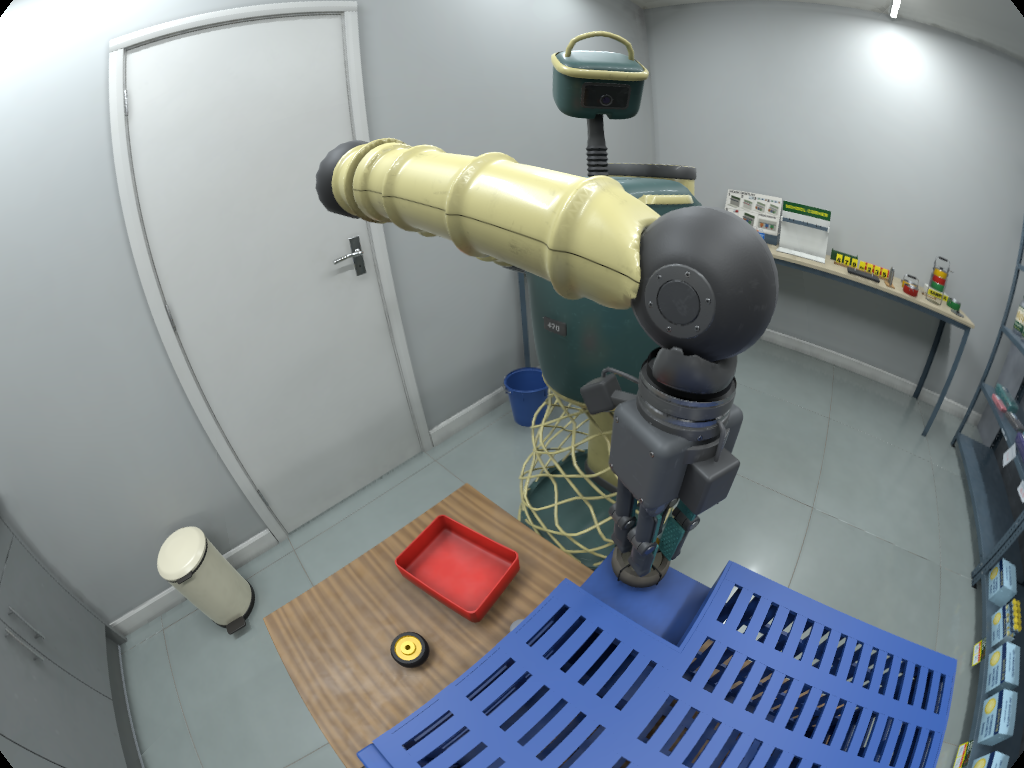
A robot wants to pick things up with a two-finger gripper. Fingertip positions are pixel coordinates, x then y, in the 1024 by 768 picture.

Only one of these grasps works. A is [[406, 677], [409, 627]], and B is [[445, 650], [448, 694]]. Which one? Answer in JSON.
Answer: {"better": "A", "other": "misses"}

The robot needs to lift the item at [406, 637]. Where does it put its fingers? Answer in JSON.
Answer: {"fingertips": [[393, 667], [430, 636]]}

